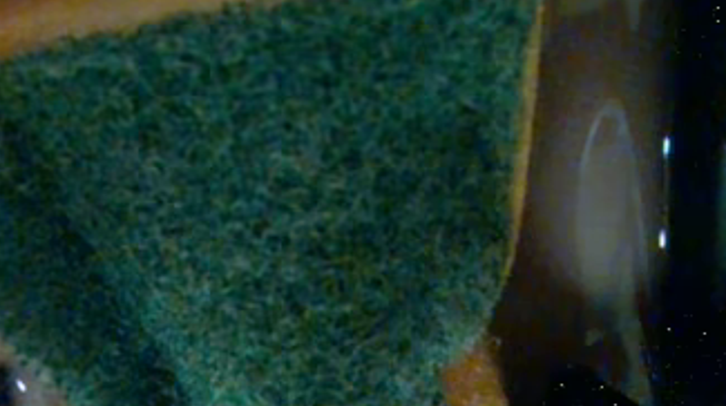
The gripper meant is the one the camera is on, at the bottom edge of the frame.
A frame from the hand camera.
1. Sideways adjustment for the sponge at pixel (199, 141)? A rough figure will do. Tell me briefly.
Around 8 mm left.
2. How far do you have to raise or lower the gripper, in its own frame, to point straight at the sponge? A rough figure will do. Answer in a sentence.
Shift 39 mm up to line up.
